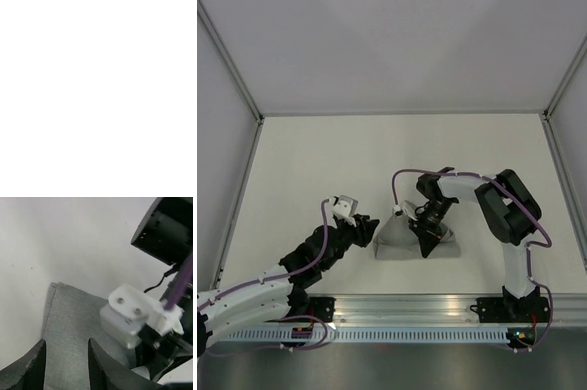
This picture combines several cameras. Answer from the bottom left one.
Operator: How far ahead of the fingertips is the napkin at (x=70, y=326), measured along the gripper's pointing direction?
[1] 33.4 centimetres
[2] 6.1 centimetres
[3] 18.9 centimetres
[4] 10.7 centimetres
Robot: [4]
